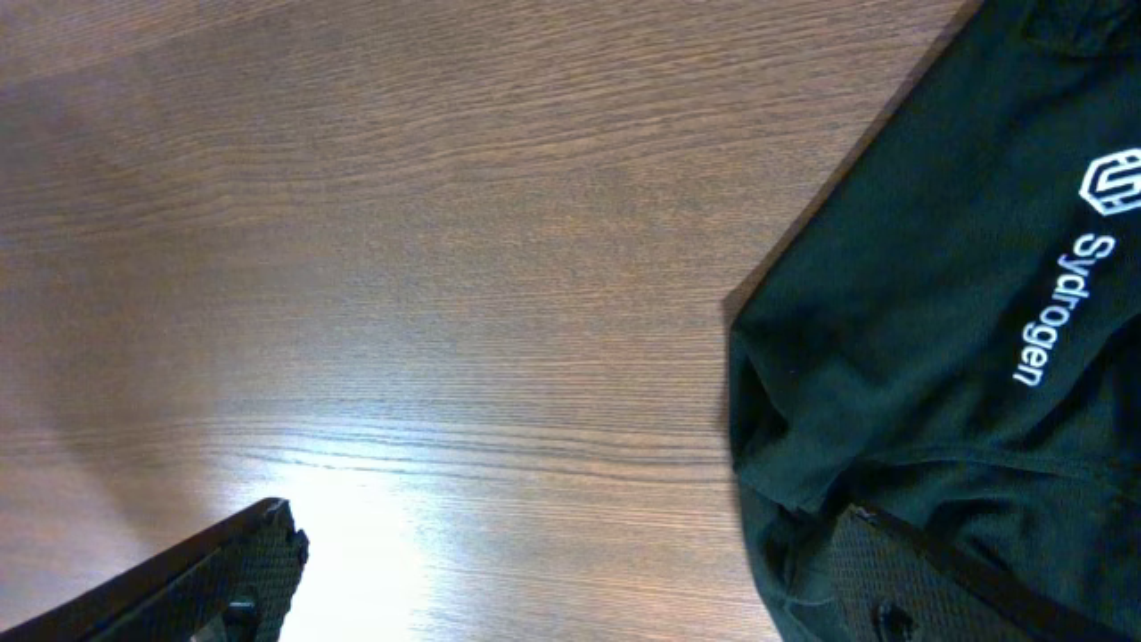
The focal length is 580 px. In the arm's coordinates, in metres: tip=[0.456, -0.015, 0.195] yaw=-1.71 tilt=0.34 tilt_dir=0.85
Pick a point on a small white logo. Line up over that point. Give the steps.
Small white logo: pixel (1111, 186)
Spot straight below the gripper: (684, 296)
Offset right in the picture ≈ 0.156 m
Offset up in the picture ≈ 0.055 m
Picture right, in the arm's axes = (cos(yaw), sin(yaw)) = (cos(-1.71), sin(-1.71)) = (-0.139, -0.990)
Picture up, in the arm's axes = (-sin(yaw), cos(yaw)) = (0.990, -0.139)
Move = offset right · picture right + offset up · picture up = 0.156 · (-0.139, -0.990) + 0.055 · (0.990, -0.139) = (0.033, -0.162) m
Target = tip + move = (0.456, -0.015) + (0.033, -0.162) = (0.489, -0.177) m
Length of the move = √(0.033² + (-0.162)²) = 0.165 m
Lined up before moving (within 0.02 m)? 0.165 ≥ 0.02, so no
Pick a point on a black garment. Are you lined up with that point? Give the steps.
Black garment: pixel (936, 348)
Spot straight below the gripper: (684, 296)
Offset right in the picture ≈ 0.109 m
Offset up in the picture ≈ -0.014 m
Picture right, in the arm's axes = (cos(yaw), sin(yaw)) = (cos(-1.71), sin(-1.71)) = (-0.139, -0.990)
Picture up, in the arm's axes = (-sin(yaw), cos(yaw)) = (0.990, -0.139)
Move = offset right · picture right + offset up · picture up = 0.109 · (-0.139, -0.990) + (-0.014) · (0.990, -0.139) = (-0.029, -0.106) m
Target = tip + move = (0.456, -0.015) + (-0.029, -0.106) = (0.427, -0.121) m
Length of the move = √((-0.029)² + (-0.106)²) = 0.110 m
Lined up (within 0.02 m)? 0.110 ≥ 0.02, so no
